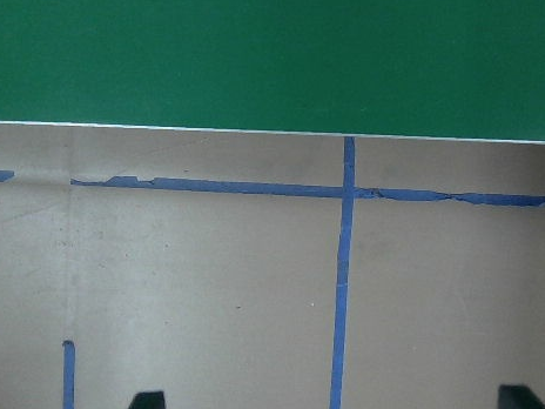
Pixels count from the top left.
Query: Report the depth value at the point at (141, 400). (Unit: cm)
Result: Roughly 14.0 cm
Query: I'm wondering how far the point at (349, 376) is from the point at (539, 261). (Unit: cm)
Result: Roughly 20.3 cm
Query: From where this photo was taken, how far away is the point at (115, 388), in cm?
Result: Roughly 50.9 cm
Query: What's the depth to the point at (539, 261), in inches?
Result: Roughly 19.3 in
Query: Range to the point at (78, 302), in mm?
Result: Roughly 505 mm
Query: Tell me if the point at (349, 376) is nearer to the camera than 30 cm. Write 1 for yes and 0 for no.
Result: 0
